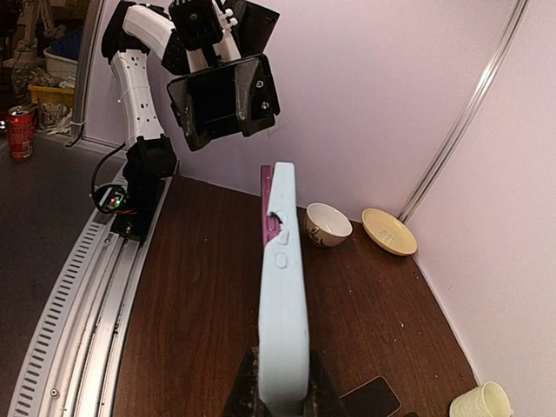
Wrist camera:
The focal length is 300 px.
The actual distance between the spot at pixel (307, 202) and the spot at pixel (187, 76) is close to 0.659 m.
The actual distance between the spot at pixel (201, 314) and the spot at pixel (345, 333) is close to 0.259 m.
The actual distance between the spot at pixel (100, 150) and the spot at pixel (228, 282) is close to 0.478 m.
